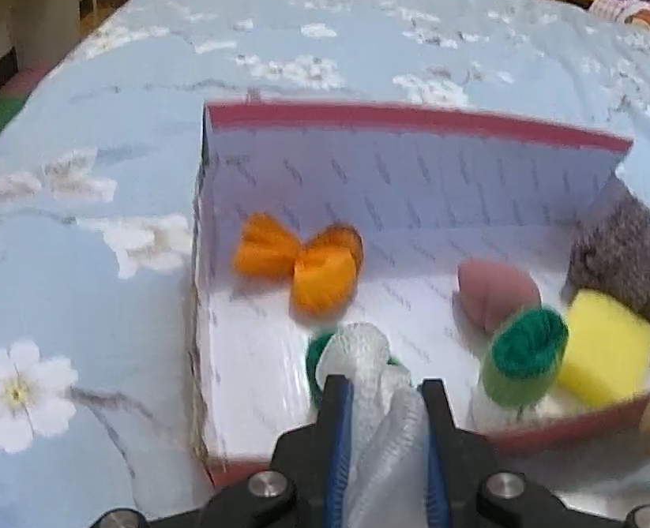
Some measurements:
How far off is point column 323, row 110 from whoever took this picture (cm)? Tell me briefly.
Point column 323, row 110 lies at roughly 24.6cm from the camera.

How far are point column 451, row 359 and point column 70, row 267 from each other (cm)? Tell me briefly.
The distance separating point column 451, row 359 and point column 70, row 267 is roughly 22.4cm.

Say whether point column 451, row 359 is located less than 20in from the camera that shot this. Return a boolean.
true

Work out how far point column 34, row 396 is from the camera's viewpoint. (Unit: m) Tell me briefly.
Point column 34, row 396 appears at a camera distance of 0.204m.

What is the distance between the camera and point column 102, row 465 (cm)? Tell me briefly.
The distance from the camera to point column 102, row 465 is 18.8cm.

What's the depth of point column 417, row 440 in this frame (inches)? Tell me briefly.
The range from the camera to point column 417, row 440 is 3.9in.

